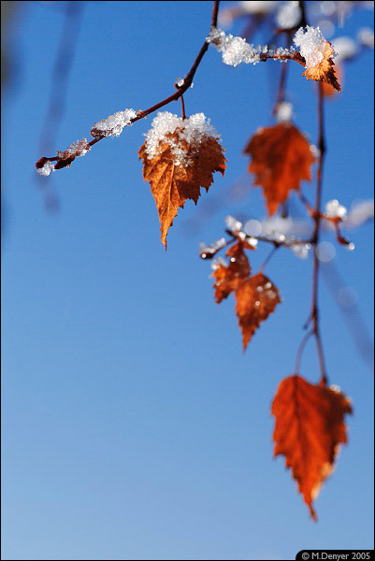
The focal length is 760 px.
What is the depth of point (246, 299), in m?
0.271
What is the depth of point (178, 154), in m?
0.227
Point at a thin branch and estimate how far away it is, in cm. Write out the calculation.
Pixel: (317, 237)
Endpoints: (320, 82), (323, 382)
Size in the image = sqrt((323 - 320)^2 + (382 - 82)^2) = 300 px
Real size: about 8.3 cm
Depth = focal length * real size / size in the image = 760 * 8.3 / 300 = 21.0 cm
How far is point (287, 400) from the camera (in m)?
0.220
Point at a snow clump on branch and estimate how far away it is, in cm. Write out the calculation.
Pixel: (113, 123)
Endpoints: (92, 134), (136, 112)
Size in the image = sqrt((136 - 92)^2 + (134 - 112)^2) = 49 px
Real size: about 1.4 cm
Depth = focal length * real size / size in the image = 760 * 1.4 / 49 = 21.7 cm
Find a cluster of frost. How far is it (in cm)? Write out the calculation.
Pixel: (242, 49)
Endpoints: (206, 40), (292, 53)
Size in the image = sqrt((292 - 206)^2 + (53 - 40)^2) = 87 px
Real size: about 2.5 cm
Depth = focal length * real size / size in the image = 760 * 2.5 / 87 = 21.8 cm
